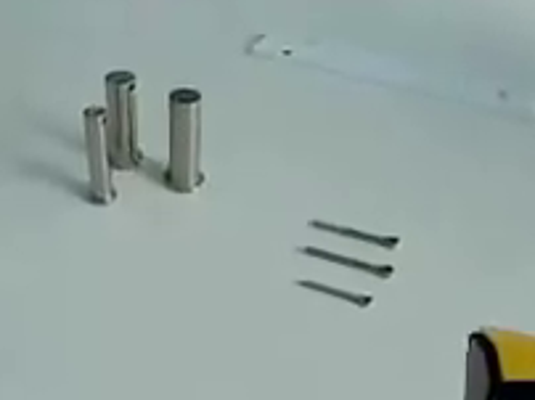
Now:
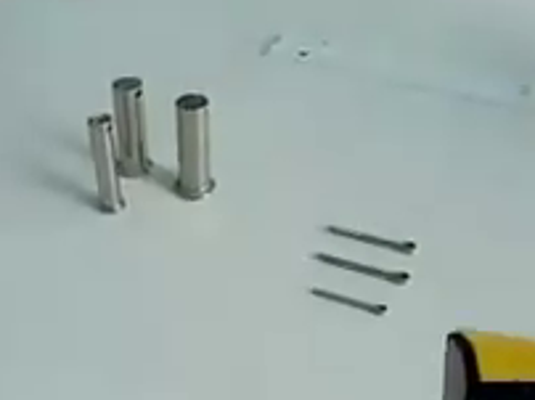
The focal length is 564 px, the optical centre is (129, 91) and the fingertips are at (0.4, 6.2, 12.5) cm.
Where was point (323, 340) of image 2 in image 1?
[312, 333]
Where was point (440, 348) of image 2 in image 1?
[461, 347]
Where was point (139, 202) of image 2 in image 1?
[129, 194]
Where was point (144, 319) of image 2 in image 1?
[137, 308]
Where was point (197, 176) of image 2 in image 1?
[187, 169]
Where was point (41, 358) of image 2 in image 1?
[34, 347]
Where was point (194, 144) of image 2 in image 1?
[186, 138]
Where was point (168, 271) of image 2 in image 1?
[160, 262]
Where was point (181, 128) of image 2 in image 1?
[173, 122]
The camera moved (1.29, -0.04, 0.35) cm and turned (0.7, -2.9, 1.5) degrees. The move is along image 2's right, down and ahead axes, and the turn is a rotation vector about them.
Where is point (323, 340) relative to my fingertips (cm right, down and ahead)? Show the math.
Same point in image 1: (312, 333)
Lens distortion: too large to triangulate
Depth by eye ≈ 23.7 cm
Right of the camera ≈ 9.2 cm
Down from the camera ≈ 11.8 cm
Offset = (right, down, depth) - fingertips = (9.2, 11.8, 23.7) - (0.4, 6.2, 12.5) = (8.8, 5.6, 11.2) cm
If I closed now, would that point be between the fingertips? no
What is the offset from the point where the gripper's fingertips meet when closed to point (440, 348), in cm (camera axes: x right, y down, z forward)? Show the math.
Same point in image 1: (461, 347)
Lens distortion: too large to triangulate
Depth by eye ≈ 21.8 cm
Right of the camera ≈ 14.8 cm
Down from the camera ≈ 12.2 cm
Offset = (right, down, depth) - fingertips = (14.8, 12.2, 21.8) - (0.4, 6.2, 12.5) = (14.4, 6.0, 9.3) cm
If I closed now, would that point be between the fingertips? no
